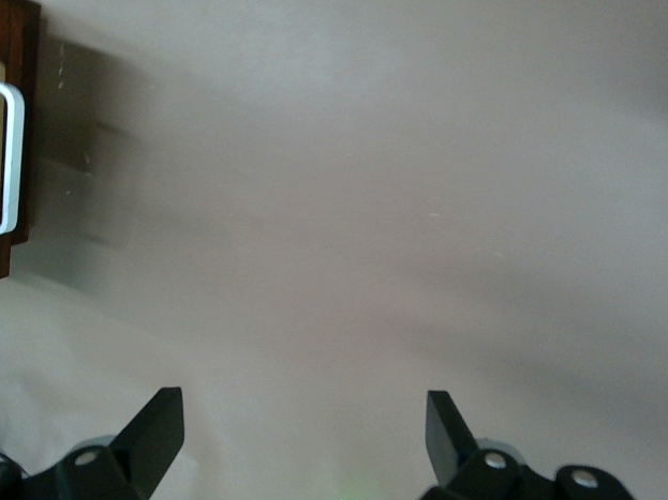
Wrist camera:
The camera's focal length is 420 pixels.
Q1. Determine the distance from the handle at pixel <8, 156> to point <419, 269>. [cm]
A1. 48.8 centimeters

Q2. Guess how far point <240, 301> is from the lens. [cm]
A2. 60.1 centimeters

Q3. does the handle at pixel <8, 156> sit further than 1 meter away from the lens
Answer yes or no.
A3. no

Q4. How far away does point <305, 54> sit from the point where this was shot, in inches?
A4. 19.7 inches

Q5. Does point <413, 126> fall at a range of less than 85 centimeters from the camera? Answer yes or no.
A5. yes

